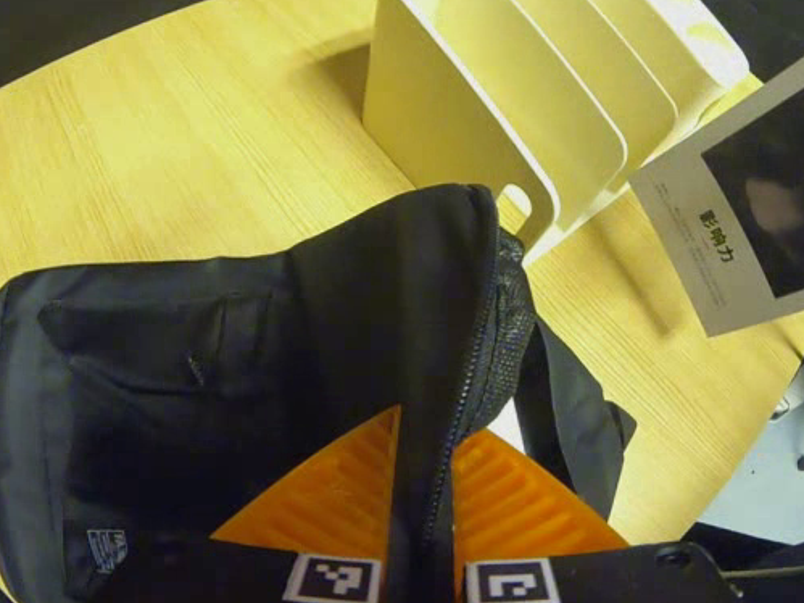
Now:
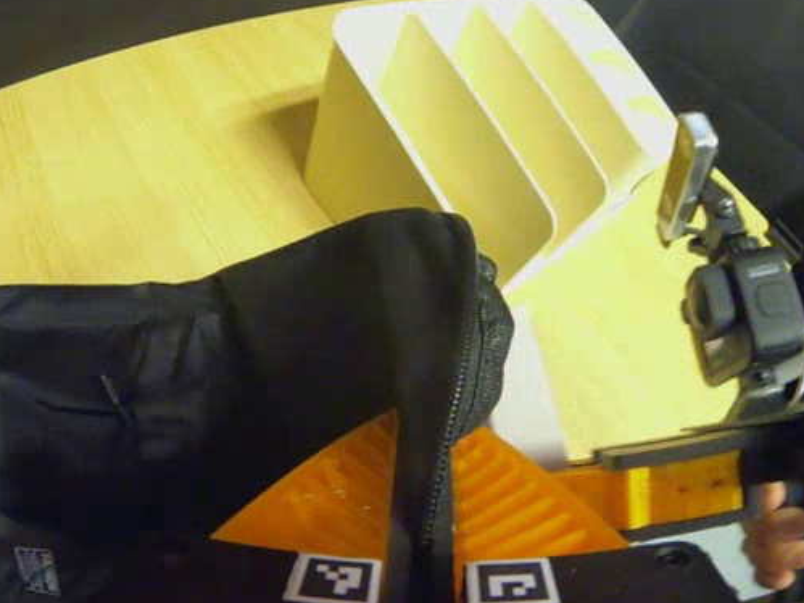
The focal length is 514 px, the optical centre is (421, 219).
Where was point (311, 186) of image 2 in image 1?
[371, 128]
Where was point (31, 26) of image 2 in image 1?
[68, 1]
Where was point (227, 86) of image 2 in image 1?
[277, 38]
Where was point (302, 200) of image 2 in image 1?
[362, 143]
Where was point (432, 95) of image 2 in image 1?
[488, 29]
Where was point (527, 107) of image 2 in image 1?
[586, 37]
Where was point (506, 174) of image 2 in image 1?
[572, 103]
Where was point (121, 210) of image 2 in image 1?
[180, 169]
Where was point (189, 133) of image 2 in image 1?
[242, 88]
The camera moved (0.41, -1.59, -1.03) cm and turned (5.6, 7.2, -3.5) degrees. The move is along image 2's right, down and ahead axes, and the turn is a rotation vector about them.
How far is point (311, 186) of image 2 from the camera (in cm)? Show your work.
Same point in image 1: (371, 128)
Lens distortion: too large to triangulate
Depth by eye ≈ 46.2 cm
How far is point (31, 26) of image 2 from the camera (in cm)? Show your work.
Same point in image 1: (68, 1)
Lens distortion: too large to triangulate
Depth by eye ≈ 38.0 cm
